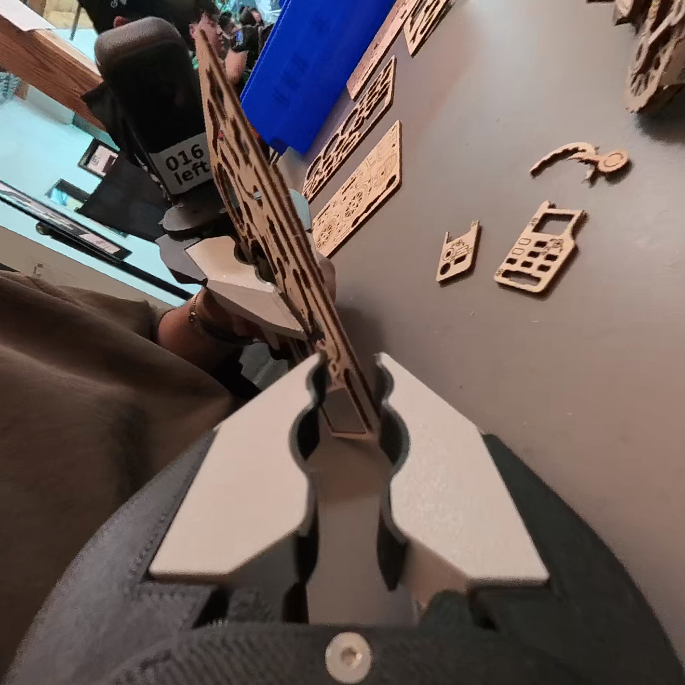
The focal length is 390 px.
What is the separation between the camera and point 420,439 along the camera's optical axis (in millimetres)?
90

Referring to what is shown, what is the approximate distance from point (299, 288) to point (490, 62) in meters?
0.214

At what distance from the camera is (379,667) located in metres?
0.044

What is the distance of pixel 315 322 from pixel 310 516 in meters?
0.110

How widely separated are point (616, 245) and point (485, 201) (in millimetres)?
84

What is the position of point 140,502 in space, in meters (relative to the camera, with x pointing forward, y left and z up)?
(0.073, 0.039, -0.032)

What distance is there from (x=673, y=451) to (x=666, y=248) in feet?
0.210

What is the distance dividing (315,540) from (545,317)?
0.118 metres

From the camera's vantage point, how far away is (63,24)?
5.068 m

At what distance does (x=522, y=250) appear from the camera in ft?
0.544

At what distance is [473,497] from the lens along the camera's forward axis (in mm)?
73

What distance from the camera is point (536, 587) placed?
0.057 meters

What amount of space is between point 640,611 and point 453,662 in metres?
0.032

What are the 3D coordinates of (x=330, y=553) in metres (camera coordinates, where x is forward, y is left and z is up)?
(0.181, 0.006, -0.106)

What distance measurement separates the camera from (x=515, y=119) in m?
0.217

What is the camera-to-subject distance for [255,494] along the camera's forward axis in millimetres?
75

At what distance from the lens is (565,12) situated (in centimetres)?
22.4

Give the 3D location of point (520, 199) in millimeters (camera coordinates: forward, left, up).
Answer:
(187, -82, 64)
